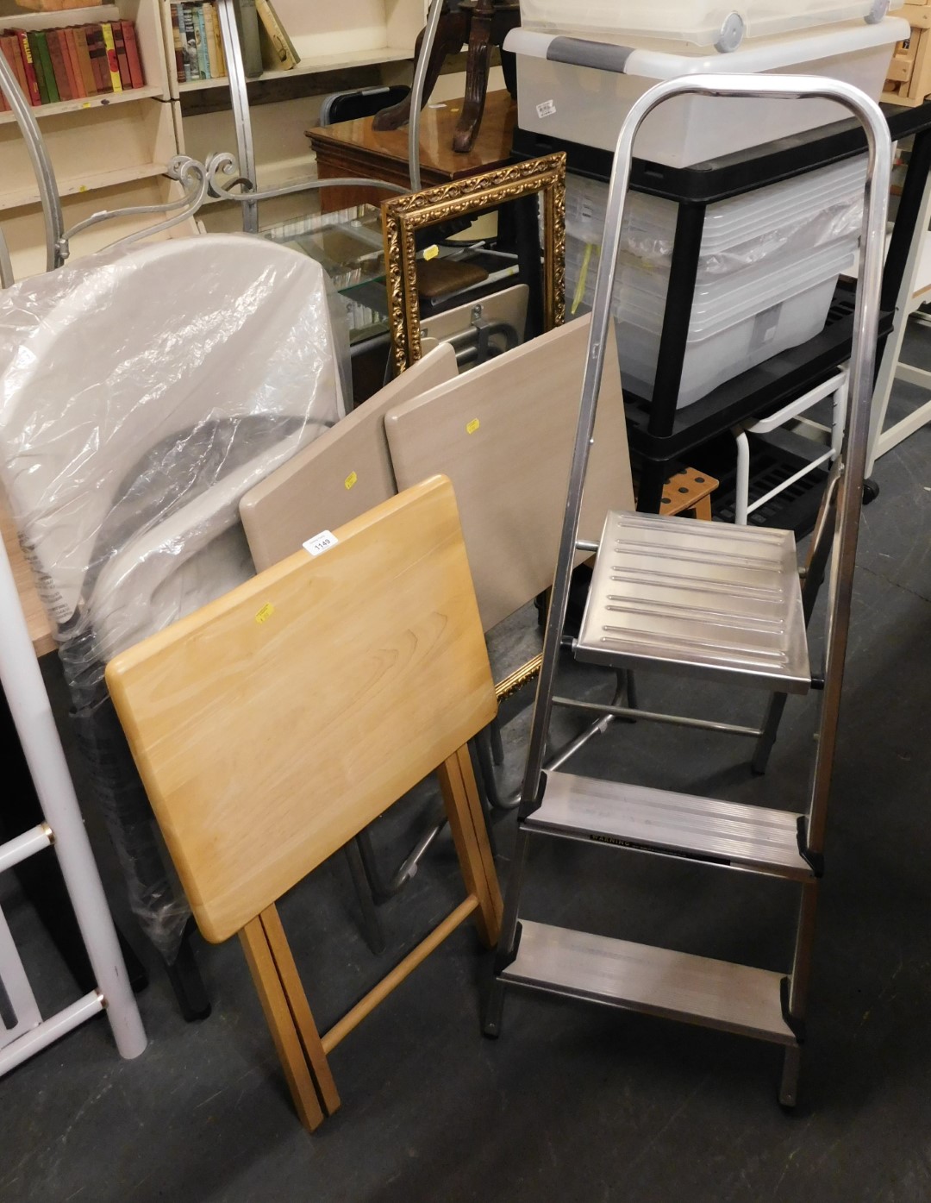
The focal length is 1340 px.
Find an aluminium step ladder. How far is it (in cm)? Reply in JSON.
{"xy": [700, 638], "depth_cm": 173.1}
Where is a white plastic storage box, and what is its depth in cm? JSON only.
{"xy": [688, 122], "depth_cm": 204.1}
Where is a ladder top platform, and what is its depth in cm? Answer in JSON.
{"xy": [698, 603], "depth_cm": 179.7}
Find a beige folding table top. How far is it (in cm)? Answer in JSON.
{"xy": [517, 460], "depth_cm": 210.9}
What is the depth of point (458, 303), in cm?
235.1
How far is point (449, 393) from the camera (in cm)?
196.3
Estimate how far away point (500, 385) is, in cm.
203.4
